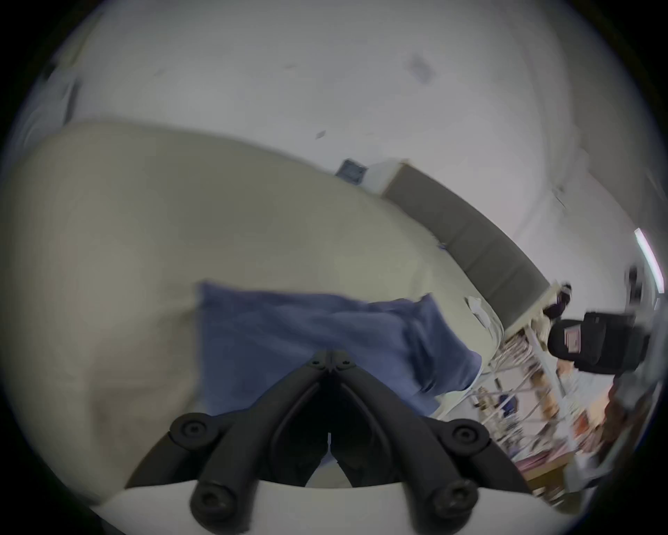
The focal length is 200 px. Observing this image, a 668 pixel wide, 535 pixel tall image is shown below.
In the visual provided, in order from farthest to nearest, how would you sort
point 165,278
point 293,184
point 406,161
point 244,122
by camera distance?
point 406,161, point 244,122, point 293,184, point 165,278

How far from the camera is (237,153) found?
1.839ft

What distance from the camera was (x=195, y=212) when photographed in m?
0.247

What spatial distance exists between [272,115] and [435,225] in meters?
1.046

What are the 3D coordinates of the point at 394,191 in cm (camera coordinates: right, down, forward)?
(40.6, -52.4, 124.1)

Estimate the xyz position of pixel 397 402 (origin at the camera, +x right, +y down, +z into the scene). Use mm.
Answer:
(23, 50, 59)

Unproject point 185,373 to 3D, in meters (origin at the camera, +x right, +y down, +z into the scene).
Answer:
(-0.130, 0.092, 0.124)

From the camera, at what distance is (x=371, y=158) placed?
117.0 cm

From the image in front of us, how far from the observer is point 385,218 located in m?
0.762

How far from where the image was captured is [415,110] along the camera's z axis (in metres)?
0.974

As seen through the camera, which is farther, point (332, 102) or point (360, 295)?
point (332, 102)

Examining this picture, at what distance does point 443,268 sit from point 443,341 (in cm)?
54.1

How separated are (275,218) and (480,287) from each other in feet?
2.901

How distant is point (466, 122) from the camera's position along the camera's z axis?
1103mm

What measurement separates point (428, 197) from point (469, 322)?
31.34 inches

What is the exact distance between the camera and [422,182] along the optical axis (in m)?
1.067

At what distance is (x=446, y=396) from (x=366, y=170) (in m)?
1.317

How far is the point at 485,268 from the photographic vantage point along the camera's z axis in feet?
2.391

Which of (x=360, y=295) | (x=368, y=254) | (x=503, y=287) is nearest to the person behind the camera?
(x=360, y=295)

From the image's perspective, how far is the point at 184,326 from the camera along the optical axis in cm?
14.3

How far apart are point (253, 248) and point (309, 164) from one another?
87.3 centimetres

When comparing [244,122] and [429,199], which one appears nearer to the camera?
[244,122]

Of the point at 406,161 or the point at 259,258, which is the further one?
the point at 406,161
